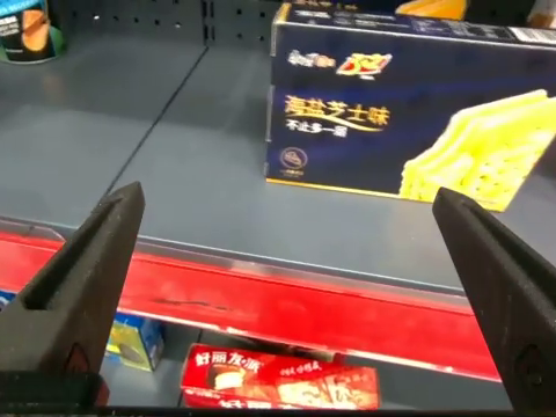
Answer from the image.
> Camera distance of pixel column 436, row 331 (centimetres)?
roughly 21.7 centimetres
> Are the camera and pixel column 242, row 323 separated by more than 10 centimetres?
yes
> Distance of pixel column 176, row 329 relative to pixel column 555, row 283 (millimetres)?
roughly 621 millimetres
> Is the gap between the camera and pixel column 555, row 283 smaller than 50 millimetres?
no
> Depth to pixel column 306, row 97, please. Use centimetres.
roughly 22.4 centimetres
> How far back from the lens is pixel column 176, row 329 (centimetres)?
roughly 63.0 centimetres
